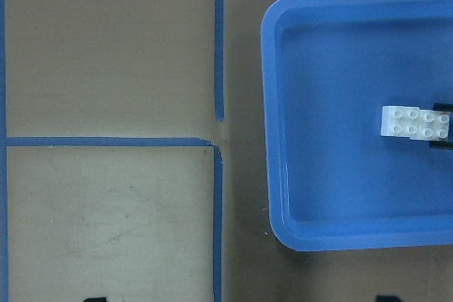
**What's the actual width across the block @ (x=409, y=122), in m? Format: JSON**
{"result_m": 0.033}

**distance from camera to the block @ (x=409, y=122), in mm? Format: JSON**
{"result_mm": 457}

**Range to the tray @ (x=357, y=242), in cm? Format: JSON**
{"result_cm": 45.5}

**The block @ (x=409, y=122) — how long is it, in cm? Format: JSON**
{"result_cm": 7.0}

